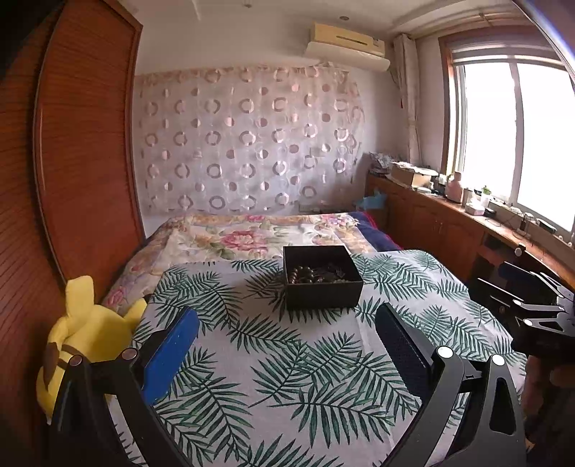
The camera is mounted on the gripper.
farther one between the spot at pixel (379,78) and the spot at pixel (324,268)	spot at pixel (379,78)
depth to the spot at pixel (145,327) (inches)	12
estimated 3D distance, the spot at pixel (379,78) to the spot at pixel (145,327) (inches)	108
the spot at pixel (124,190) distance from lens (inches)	38
